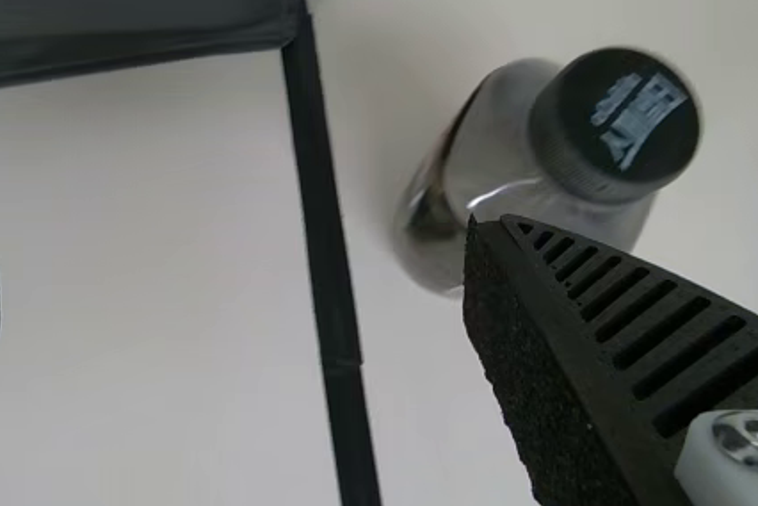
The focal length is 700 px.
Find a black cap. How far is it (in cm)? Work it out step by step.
Pixel: (612, 123)
Edge pixels: (559, 184), (674, 69)
Size in the image = sqrt((674 - 559)^2 + (184 - 69)^2) = 163 px
Real size ≈ 4.1 cm
Depth = focal length * real size / size in the image = 700 * 4.1 / 163 = 17.6 cm
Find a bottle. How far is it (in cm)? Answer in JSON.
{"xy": [570, 148], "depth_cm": 17.8}
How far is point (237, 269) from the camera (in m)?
0.330
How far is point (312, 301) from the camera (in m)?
0.327
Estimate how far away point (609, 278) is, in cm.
9.4
